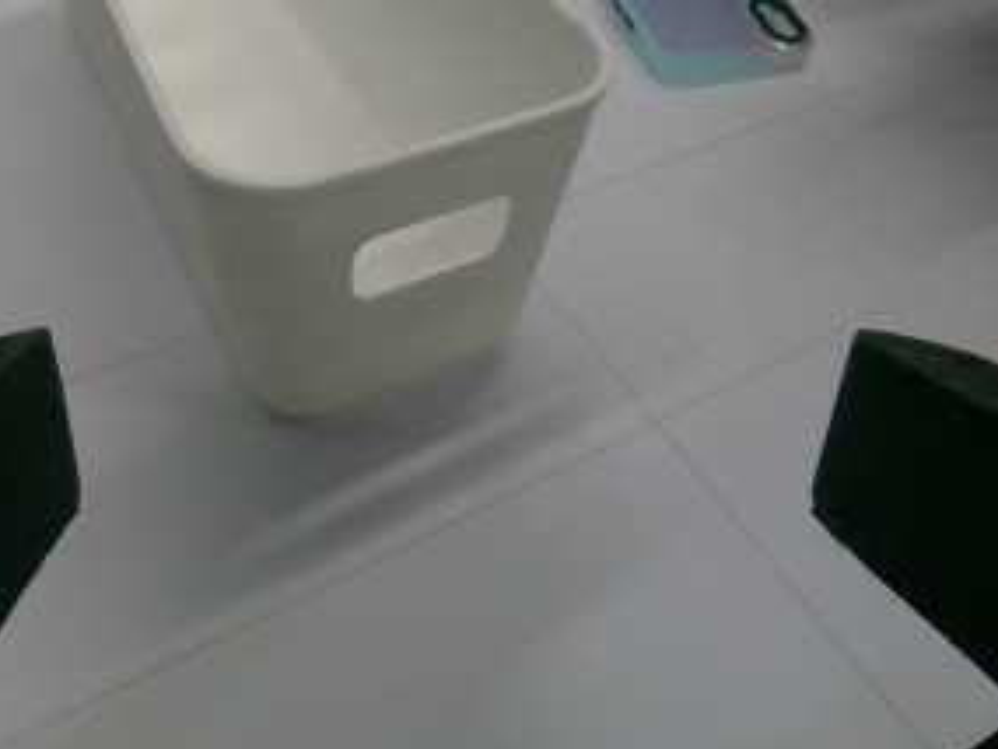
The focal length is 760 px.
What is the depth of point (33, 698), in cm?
18.0
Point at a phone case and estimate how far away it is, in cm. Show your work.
Pixel: (709, 43)
Edge pixels: (632, 42), (810, 42)
Size in the image = 810 - 632 = 178 px
Actual size ~ 7.5 cm
Distance = focal length * actual size / size in the image = 760 * 7.5 / 178 = 32.0 cm
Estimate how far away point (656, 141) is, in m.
0.30
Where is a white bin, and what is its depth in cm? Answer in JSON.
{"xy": [355, 131], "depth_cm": 28.9}
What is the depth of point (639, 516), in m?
0.21
